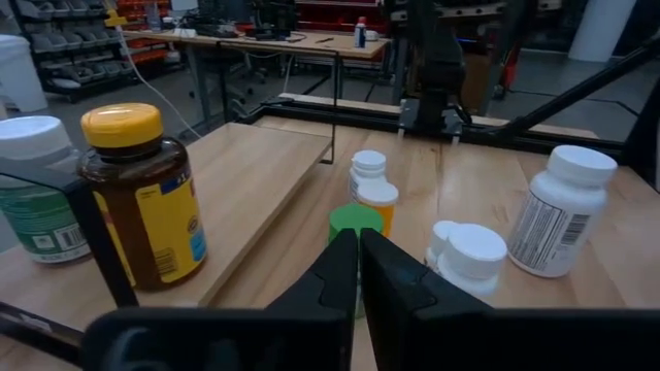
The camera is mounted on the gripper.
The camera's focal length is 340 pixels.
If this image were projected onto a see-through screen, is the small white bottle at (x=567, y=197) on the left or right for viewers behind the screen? left
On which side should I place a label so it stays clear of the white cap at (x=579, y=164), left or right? left
